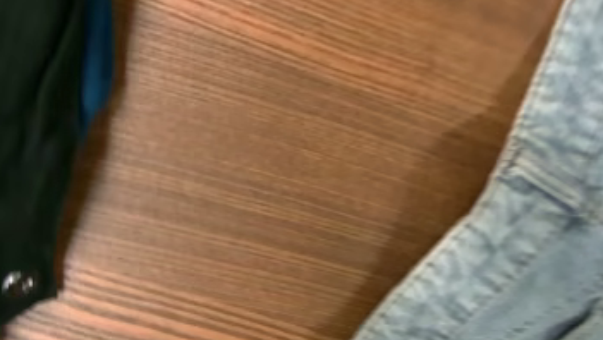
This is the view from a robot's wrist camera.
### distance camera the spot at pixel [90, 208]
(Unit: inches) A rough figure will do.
The depth is 10in.

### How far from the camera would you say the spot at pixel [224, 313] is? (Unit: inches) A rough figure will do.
Roughly 11in.

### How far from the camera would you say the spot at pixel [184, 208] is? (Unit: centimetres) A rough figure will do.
Maybe 27cm.

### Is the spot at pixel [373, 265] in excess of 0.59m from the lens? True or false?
false

